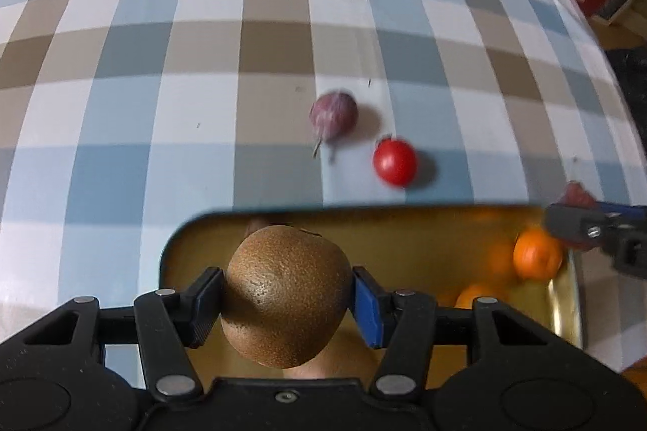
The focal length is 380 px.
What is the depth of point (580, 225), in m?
0.149
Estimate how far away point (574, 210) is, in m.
0.154
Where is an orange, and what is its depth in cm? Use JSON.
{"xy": [536, 251], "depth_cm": 23.8}
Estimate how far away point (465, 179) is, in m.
0.286
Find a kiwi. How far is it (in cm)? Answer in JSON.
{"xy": [288, 280], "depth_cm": 12.8}
